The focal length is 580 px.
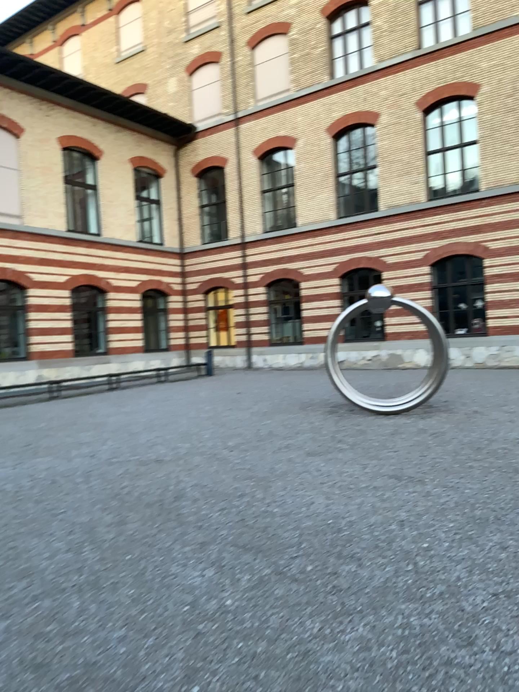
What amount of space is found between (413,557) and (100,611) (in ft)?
6.36

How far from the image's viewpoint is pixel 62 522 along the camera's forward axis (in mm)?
4746

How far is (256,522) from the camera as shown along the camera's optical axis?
4.53m

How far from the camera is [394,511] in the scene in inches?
180

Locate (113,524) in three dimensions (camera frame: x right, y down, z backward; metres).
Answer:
(-1.16, 1.49, -4.62)

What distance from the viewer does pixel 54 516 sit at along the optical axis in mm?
4887

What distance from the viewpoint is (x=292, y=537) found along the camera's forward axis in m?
4.16

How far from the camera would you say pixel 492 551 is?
12.0 ft

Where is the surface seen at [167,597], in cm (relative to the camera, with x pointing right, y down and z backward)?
(-52, 150, -333)

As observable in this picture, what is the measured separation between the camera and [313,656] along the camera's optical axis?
8.79ft

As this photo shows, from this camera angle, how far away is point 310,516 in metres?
4.59

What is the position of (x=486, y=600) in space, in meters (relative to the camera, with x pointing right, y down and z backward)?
(1.22, 1.39, -3.07)

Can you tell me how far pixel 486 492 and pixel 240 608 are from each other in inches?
100

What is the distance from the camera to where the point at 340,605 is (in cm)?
314
